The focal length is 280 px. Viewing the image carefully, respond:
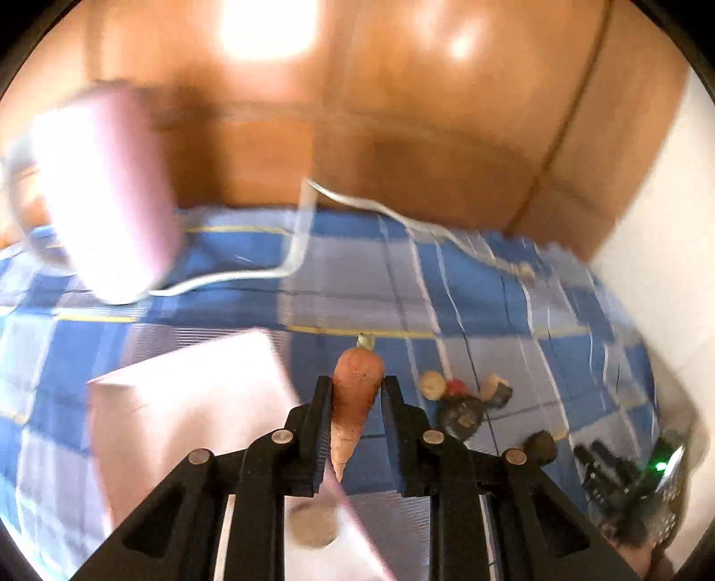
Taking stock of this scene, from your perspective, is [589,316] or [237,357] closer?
[237,357]

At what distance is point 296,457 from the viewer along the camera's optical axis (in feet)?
0.232

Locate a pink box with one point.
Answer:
(192, 393)

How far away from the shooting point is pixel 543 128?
0.978 ft

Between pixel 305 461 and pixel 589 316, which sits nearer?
pixel 305 461

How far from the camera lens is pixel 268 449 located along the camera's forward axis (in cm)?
6.8

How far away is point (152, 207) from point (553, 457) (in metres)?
0.503

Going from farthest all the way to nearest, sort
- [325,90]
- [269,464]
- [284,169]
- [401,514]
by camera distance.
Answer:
[284,169] → [325,90] → [401,514] → [269,464]

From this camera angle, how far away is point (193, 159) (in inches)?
12.02

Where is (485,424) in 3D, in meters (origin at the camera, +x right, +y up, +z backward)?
(0.138, -0.119, -0.249)

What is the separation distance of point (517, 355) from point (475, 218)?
271 mm

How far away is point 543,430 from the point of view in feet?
0.823

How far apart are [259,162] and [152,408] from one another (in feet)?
1.110

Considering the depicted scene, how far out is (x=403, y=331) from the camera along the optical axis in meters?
0.299

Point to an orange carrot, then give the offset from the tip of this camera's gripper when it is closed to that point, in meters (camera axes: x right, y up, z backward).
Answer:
[355, 398], offset (0.000, 0.000, 0.023)

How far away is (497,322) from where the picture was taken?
340mm

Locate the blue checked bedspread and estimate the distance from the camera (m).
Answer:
(469, 286), 0.361 m

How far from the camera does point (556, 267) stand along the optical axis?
0.478 meters

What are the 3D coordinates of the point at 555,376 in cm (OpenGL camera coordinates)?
(28.1, -9.2, -30.4)

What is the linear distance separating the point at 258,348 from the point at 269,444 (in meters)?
0.172
